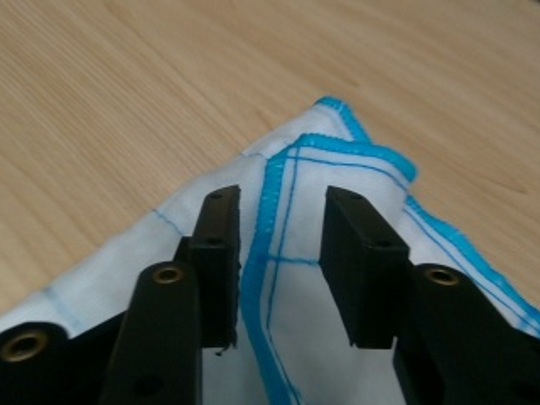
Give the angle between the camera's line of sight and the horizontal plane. About 58 degrees.
